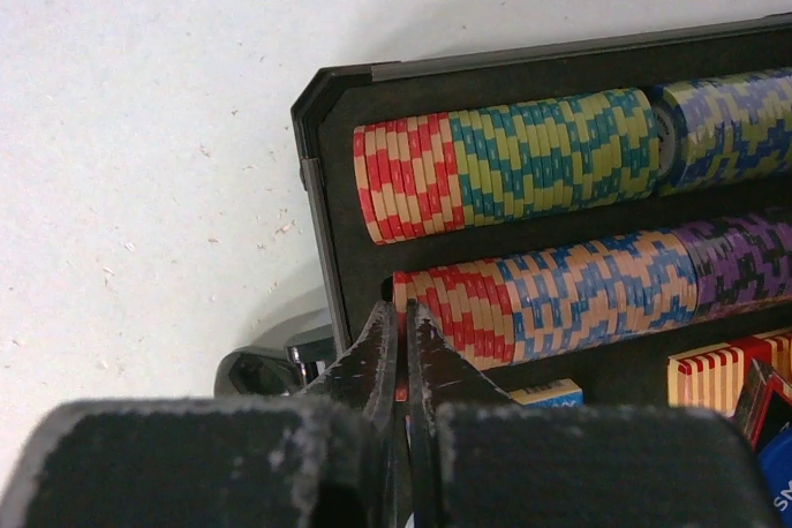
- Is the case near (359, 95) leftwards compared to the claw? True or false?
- true
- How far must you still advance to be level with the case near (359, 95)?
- 5.7 cm
